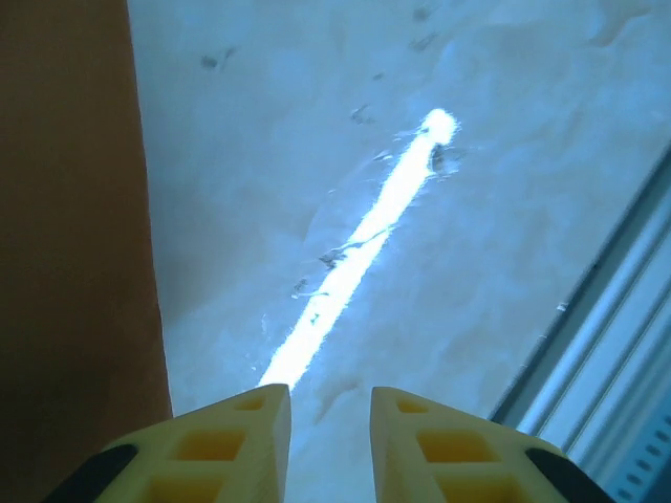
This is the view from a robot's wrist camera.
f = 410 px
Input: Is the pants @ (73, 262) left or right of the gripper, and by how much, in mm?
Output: 84 left
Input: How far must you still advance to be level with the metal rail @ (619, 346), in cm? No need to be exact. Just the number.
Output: 11
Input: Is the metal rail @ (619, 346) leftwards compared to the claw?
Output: Nope
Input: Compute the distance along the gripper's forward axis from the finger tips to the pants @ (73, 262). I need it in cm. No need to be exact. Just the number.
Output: 5
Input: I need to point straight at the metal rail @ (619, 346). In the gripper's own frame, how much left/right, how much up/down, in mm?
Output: 160 right, then 74 down
